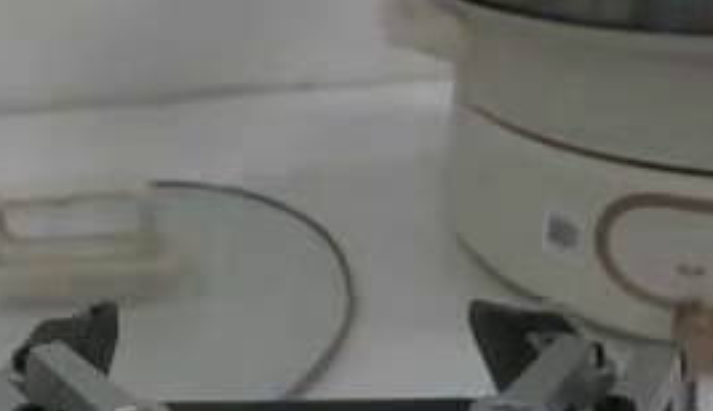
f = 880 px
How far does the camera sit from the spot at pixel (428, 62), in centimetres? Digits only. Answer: 77.3
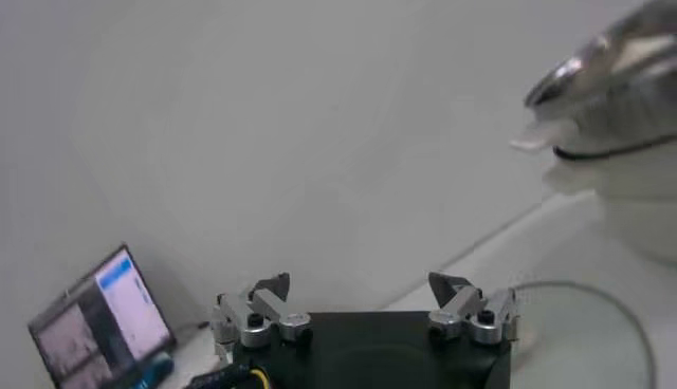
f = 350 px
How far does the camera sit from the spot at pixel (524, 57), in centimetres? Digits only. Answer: 64.1
